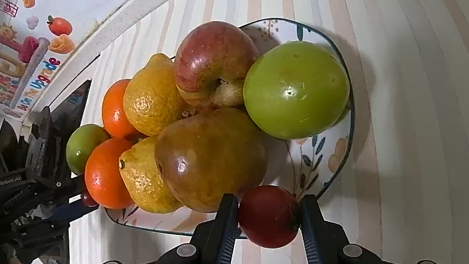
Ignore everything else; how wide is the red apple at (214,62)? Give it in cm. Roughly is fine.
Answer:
6
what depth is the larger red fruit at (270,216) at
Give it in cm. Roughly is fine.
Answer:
11
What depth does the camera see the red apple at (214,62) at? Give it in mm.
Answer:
149
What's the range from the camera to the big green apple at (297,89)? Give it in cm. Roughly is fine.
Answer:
12
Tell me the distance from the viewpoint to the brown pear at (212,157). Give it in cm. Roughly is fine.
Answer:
13
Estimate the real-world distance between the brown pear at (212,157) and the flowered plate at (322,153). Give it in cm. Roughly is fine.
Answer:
7
